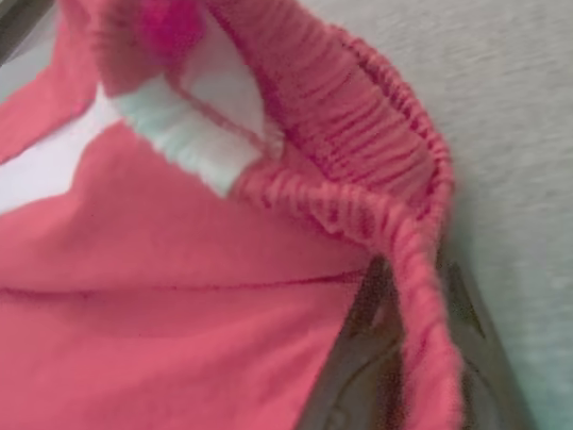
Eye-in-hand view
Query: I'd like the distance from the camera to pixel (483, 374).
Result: 6.6 cm.
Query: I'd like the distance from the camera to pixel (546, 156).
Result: 9.7 cm.
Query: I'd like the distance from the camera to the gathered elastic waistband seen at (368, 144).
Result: 9.8 cm.
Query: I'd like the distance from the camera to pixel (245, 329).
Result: 10.7 cm.
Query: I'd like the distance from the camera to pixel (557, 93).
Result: 10.4 cm.
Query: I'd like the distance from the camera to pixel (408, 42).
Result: 14.4 cm.
